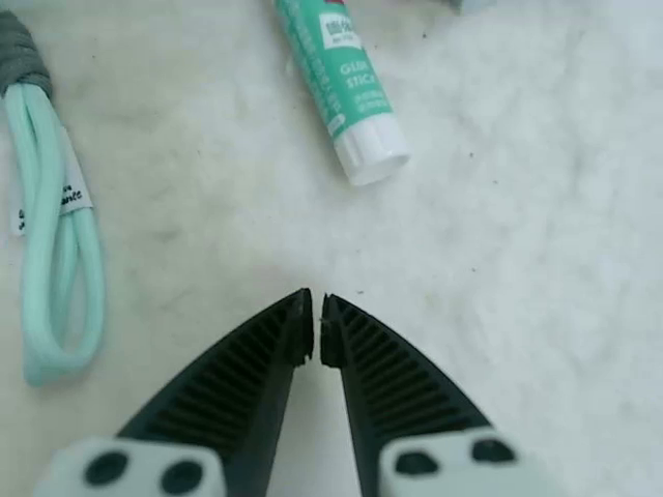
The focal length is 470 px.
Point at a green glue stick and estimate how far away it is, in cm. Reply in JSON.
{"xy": [341, 84], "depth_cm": 14.9}
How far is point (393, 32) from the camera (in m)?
0.161
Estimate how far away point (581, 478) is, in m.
0.151
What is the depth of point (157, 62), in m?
0.170
